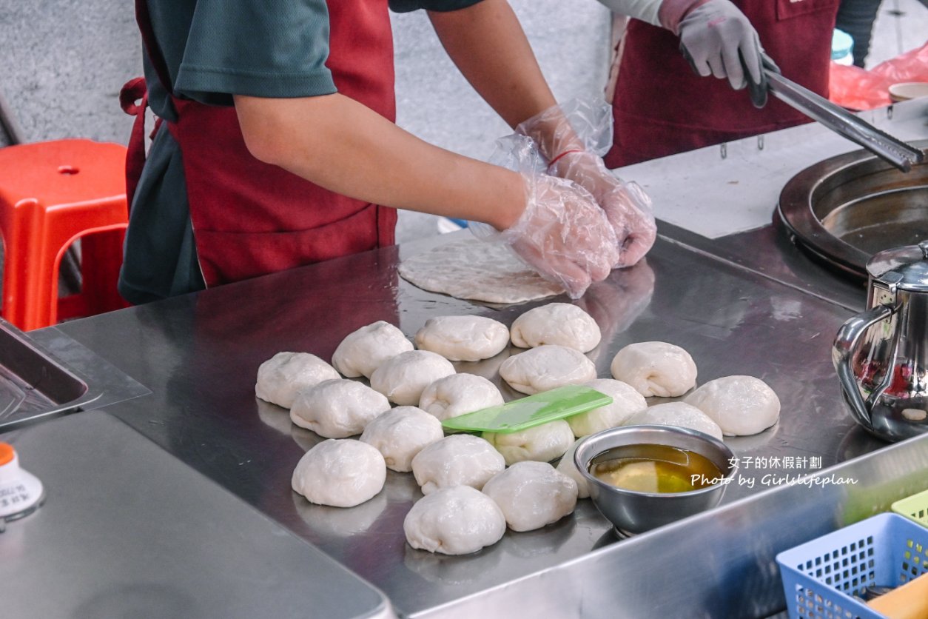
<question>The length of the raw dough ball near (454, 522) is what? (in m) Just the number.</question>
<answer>0.071</answer>
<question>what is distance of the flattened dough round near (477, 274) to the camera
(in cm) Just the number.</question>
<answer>147.0</answer>
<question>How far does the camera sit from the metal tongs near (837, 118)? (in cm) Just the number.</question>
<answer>156.4</answer>
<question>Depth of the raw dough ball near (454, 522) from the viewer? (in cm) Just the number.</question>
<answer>105.1</answer>
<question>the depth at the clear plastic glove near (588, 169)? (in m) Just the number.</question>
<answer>1.523</answer>
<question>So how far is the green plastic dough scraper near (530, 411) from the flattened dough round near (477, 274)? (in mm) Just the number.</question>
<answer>318</answer>
